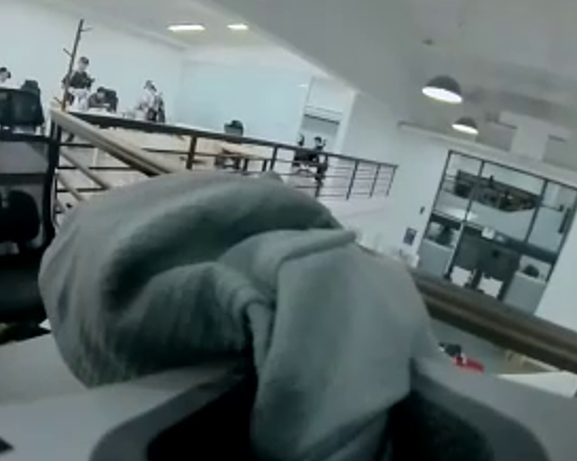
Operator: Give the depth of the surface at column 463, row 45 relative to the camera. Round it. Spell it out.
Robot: Three hundred sixty-seven centimetres
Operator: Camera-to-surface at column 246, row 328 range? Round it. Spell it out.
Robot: Ten centimetres
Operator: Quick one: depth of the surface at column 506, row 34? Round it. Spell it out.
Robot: Three hundred eight centimetres
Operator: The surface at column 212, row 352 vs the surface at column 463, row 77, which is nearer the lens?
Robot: The surface at column 212, row 352
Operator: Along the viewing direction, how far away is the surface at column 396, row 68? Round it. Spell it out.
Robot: Four hundred sixty-one centimetres
